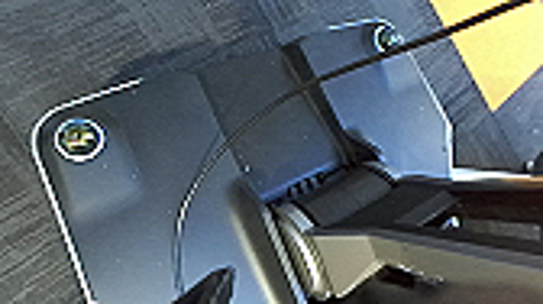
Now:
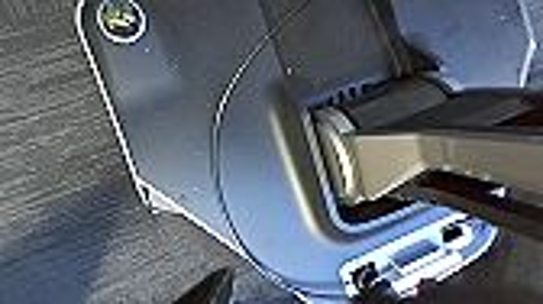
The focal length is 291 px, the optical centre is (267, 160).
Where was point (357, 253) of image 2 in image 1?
out of view
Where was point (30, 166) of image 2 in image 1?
out of view
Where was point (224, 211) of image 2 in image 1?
out of view
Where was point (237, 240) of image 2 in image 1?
out of view
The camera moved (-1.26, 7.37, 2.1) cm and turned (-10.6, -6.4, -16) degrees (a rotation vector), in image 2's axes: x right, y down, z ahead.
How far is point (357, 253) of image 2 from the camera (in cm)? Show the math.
Same point in image 1: out of view, so can't triangulate
Depth ≈ 41.5 cm
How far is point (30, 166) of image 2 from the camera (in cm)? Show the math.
Same point in image 1: out of view, so can't triangulate
Depth ≈ 59.1 cm
